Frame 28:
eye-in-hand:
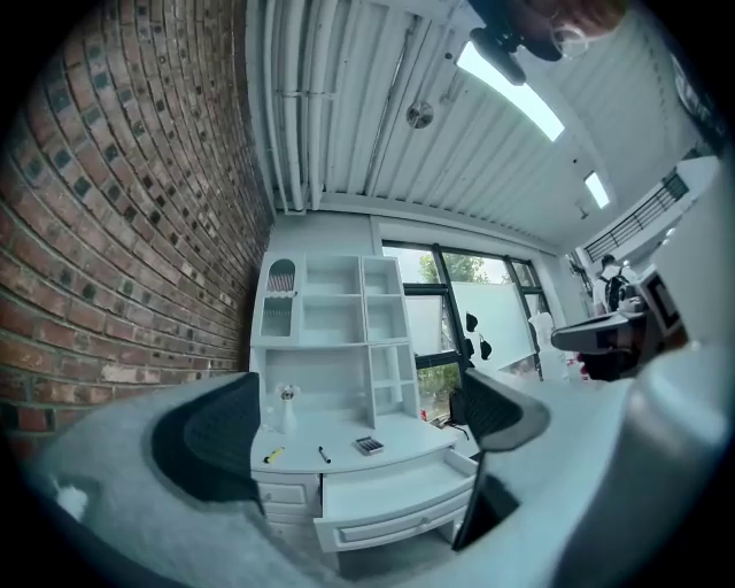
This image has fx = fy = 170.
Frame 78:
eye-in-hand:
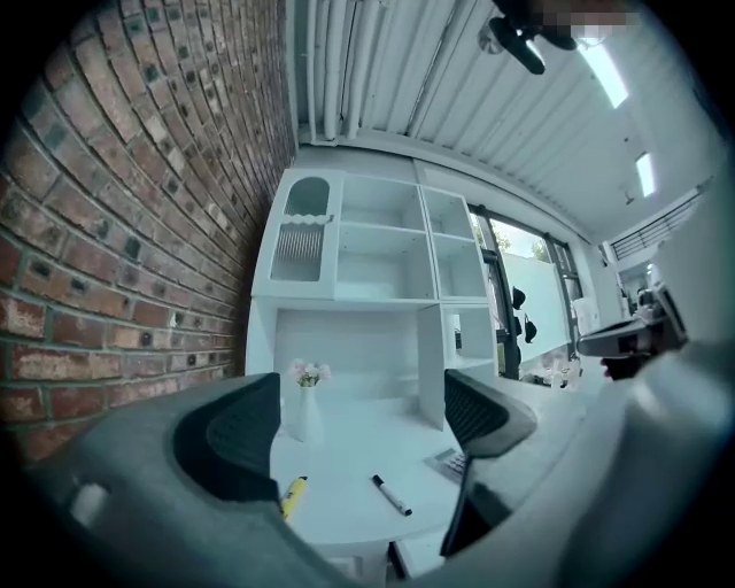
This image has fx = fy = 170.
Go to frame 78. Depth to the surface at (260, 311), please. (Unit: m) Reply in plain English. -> The range from the camera to the surface at (260, 311) is 0.58 meters.
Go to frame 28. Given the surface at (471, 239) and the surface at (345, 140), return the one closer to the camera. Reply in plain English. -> Comparing how far the surface at (471, 239) and the surface at (345, 140) are from the camera, the nearer is the surface at (345, 140).
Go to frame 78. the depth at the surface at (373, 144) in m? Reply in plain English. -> Seen from the camera, the surface at (373, 144) lies at a depth of 1.25 meters.
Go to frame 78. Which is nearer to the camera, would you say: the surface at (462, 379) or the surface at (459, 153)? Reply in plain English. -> Of the surface at (462, 379) and the surface at (459, 153), the camera is closer to the surface at (462, 379).
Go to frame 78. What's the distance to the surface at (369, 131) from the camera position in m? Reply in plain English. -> The depth at the surface at (369, 131) is 1.24 meters.
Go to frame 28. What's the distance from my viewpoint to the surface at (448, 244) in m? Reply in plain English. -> From where the picture was taken, the surface at (448, 244) is about 2.37 meters away.
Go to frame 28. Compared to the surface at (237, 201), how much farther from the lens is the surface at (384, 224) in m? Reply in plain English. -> The surface at (384, 224) sits deeper in the scene than the surface at (237, 201), by 1.10 meters.
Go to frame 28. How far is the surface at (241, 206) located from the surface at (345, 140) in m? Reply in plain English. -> The estimated distance from the surface at (345, 140) to the surface at (241, 206) is 1.08 meters.
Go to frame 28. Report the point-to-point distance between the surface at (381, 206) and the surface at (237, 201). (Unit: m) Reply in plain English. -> As the crow flies, the surface at (381, 206) to the surface at (237, 201) is 1.46 meters.
